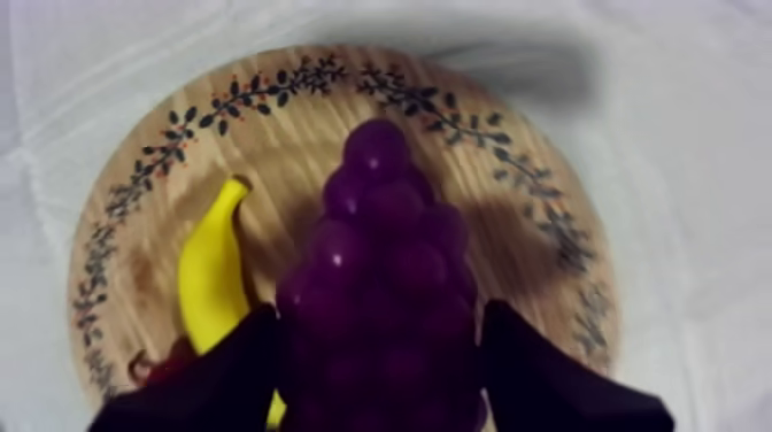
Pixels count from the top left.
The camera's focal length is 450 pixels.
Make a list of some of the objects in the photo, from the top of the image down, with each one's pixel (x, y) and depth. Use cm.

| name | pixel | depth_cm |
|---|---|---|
| round wooden plate | [280, 121] | 20.5 |
| yellow banana | [213, 298] | 18.4 |

